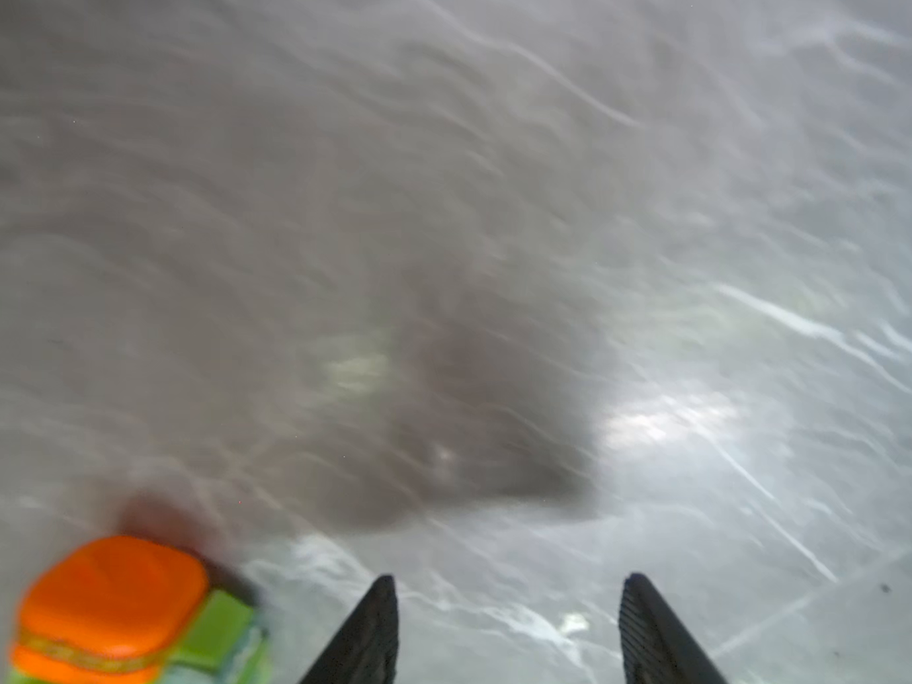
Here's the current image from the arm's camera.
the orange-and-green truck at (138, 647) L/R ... left
